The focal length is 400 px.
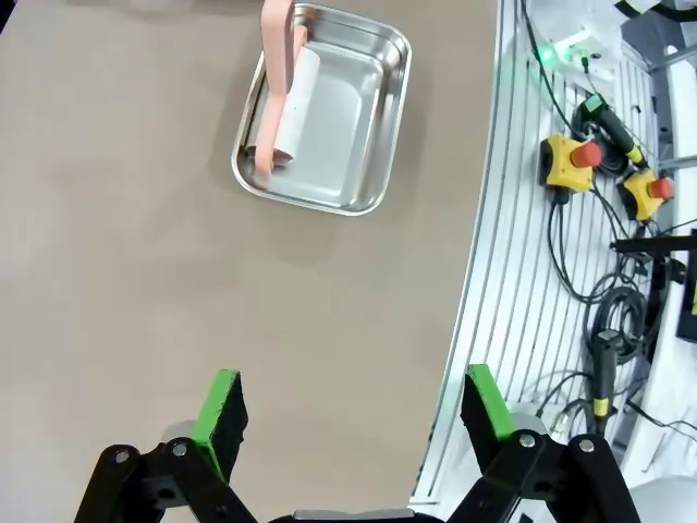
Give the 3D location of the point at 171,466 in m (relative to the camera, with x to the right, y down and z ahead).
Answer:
(-0.046, 0.052, 0.088)

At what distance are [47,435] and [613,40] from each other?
3.313ft

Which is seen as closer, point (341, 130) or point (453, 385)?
point (341, 130)

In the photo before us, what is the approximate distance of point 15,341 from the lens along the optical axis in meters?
0.300

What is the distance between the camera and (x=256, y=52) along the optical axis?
34.7 cm

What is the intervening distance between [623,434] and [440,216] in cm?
69.9

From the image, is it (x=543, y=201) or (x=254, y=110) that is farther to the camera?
(x=543, y=201)

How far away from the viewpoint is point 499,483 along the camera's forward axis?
0.077 m

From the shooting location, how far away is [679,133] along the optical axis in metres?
0.640

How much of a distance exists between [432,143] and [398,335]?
0.651 ft

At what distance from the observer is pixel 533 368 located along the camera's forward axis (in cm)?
59.8

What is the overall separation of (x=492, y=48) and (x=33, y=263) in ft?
1.834

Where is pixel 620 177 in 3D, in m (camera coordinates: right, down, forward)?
(0.537, -0.178, 0.637)

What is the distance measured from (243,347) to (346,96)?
0.855ft

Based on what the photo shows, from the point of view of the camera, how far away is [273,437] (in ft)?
1.185

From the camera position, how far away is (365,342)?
37.9cm

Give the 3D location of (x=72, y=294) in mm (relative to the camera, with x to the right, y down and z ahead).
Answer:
(-264, 26, 316)

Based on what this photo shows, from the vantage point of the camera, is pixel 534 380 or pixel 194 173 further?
pixel 534 380

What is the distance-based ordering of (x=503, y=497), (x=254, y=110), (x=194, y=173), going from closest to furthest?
1. (x=503, y=497)
2. (x=254, y=110)
3. (x=194, y=173)

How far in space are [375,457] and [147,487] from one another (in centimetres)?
34.0

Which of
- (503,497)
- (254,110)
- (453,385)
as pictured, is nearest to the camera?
(503,497)

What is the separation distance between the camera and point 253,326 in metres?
0.355

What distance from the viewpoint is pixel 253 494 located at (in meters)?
0.358
